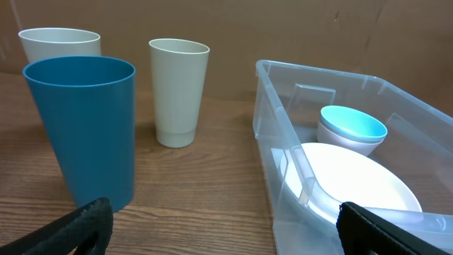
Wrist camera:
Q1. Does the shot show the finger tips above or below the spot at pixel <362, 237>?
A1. above

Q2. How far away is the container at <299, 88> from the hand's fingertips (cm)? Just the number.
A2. 43.9

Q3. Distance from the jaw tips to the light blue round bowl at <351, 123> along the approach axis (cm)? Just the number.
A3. 32.2

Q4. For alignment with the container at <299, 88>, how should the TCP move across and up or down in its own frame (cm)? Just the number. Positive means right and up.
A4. 15.3, -6.8

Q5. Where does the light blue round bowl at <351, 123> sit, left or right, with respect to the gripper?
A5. right

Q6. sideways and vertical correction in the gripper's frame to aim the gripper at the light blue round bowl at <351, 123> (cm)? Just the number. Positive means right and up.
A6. 23.4, -11.0

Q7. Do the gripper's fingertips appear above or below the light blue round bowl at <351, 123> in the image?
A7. below

